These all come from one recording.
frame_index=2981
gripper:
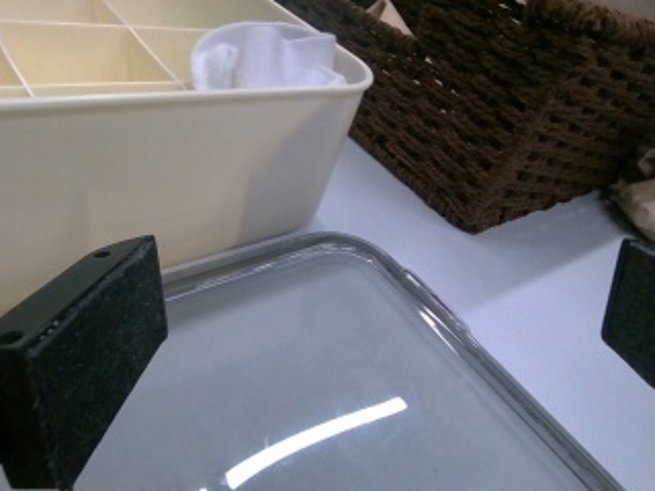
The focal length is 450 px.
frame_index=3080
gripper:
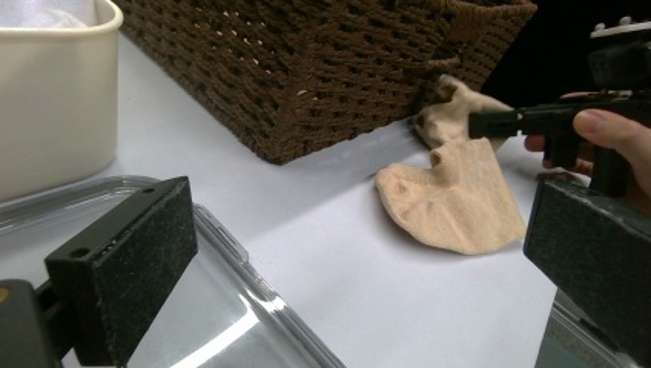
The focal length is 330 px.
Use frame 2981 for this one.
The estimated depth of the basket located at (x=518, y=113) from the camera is 20.7 cm.
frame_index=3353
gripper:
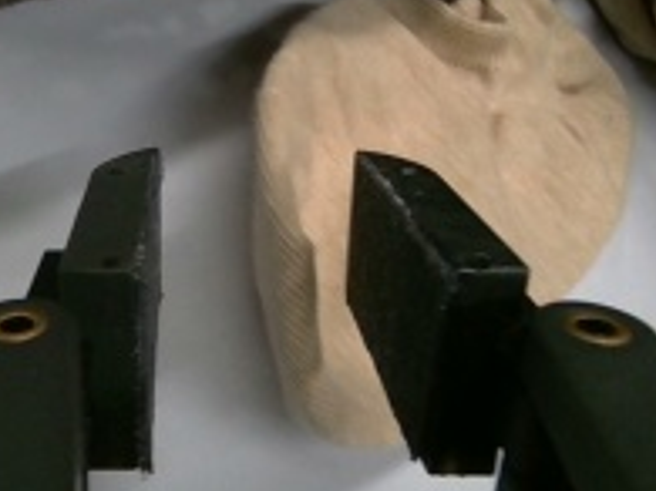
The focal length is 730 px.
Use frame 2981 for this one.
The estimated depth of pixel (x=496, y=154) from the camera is 22.1 cm.
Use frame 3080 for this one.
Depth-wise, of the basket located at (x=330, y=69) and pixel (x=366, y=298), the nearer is pixel (x=366, y=298).
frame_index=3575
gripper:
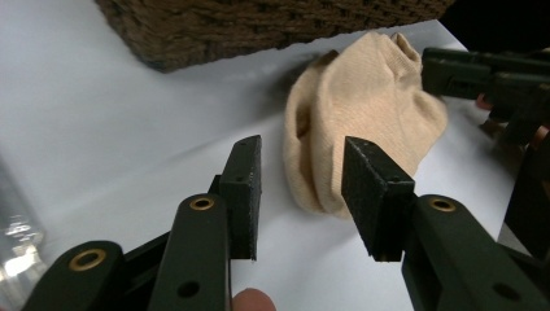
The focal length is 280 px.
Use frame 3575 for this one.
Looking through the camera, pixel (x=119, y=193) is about 9.4 cm away.
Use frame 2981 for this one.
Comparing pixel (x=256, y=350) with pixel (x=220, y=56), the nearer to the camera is pixel (x=256, y=350).
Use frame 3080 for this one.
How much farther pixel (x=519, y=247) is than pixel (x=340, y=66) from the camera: 3.6 cm.
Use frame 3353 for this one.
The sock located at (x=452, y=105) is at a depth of 17.2 cm.
